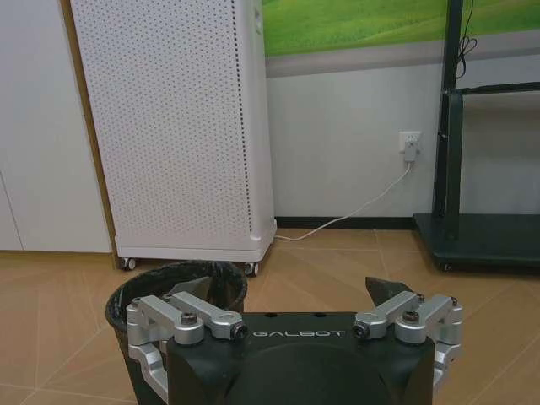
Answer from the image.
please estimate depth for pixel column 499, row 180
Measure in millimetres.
Approximately 1368 millimetres
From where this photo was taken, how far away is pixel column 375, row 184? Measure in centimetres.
Approximately 147.1 centimetres
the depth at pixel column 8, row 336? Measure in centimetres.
Approximately 90.8 centimetres
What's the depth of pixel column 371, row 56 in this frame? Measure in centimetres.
Approximately 132.4 centimetres
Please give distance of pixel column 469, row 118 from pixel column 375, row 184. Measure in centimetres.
Approximately 44.6 centimetres
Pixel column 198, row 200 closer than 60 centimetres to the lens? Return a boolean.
False
